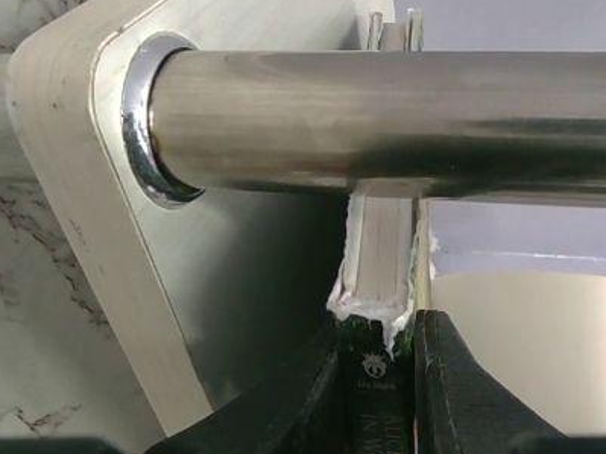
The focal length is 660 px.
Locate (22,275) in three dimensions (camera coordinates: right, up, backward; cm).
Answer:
(-7.2, -1.3, -18.6)

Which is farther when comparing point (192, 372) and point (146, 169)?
point (192, 372)

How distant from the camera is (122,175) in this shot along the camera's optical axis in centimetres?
11.3

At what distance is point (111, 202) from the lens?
11.6cm

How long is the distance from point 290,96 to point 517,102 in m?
0.04

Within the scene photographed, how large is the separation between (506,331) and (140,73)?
1.586ft

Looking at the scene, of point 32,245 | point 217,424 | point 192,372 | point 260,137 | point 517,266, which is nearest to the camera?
point 217,424

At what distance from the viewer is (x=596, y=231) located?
29.43 inches

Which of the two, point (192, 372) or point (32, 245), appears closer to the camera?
point (192, 372)

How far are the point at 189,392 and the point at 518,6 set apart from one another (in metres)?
0.33

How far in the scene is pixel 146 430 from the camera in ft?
0.79

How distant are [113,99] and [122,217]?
20 millimetres

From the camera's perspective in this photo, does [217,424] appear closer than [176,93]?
Yes

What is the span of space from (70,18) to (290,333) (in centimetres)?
9.8

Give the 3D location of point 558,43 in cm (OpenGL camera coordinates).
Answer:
(16.4, 11.9, -40.4)

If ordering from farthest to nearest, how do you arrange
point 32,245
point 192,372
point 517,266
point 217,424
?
point 517,266
point 32,245
point 192,372
point 217,424

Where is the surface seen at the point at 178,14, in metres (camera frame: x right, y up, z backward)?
(-0.022, 0.038, -0.125)

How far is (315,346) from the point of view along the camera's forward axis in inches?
4.60

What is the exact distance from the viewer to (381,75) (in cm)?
10.4

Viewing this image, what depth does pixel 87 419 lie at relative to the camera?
212 millimetres

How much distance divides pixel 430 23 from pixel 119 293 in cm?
34.5

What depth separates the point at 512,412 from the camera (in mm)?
83

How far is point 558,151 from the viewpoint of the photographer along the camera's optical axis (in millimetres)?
94
